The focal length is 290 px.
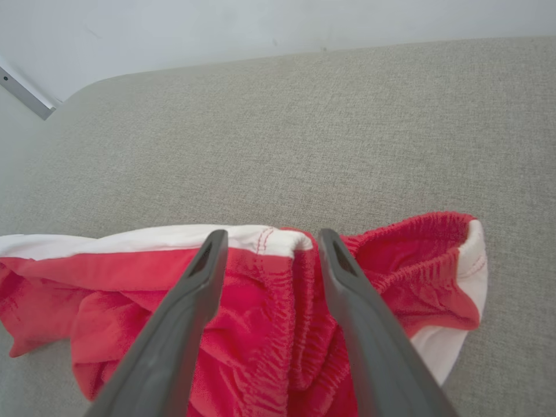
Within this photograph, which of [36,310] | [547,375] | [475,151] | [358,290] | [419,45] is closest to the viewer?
[358,290]

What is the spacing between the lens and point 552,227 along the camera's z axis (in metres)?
0.139

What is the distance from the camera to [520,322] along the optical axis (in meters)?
0.125

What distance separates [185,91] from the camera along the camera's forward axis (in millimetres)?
343

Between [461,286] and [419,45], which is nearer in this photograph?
[461,286]

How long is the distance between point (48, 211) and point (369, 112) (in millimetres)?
335

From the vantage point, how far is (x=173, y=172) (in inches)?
10.05

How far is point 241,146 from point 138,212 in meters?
0.105

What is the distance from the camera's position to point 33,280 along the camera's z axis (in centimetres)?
22.5

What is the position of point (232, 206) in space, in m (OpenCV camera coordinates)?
(-0.034, -0.001, 0.212)

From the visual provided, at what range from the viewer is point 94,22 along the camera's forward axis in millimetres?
605

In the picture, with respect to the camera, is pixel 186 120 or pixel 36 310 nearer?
pixel 36 310

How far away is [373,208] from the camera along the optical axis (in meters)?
0.175

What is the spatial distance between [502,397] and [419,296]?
0.055 meters

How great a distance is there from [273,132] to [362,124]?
0.074 m

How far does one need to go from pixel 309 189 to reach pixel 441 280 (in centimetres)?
10.1

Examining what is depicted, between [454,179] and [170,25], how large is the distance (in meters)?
0.598

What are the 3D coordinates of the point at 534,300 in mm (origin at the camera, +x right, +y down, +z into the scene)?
(119, 43, 127)

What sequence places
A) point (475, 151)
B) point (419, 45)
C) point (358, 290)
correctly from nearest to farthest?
point (358, 290), point (475, 151), point (419, 45)

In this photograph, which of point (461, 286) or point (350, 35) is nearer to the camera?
point (461, 286)

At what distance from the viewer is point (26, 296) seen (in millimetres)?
229

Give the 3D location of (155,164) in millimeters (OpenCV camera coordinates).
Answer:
(-117, -42, 271)

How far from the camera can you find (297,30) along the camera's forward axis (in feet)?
1.530
